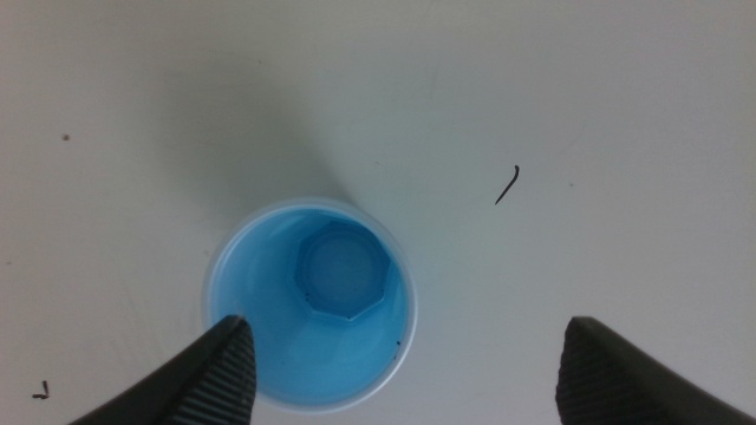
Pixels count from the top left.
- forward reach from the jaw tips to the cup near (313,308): 12 cm
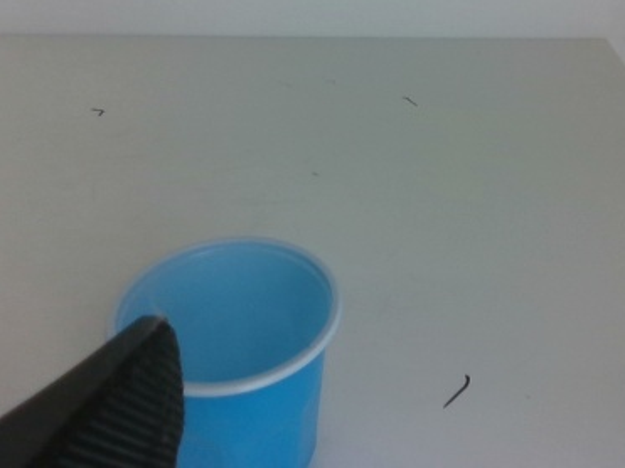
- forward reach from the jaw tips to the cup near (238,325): 14 cm
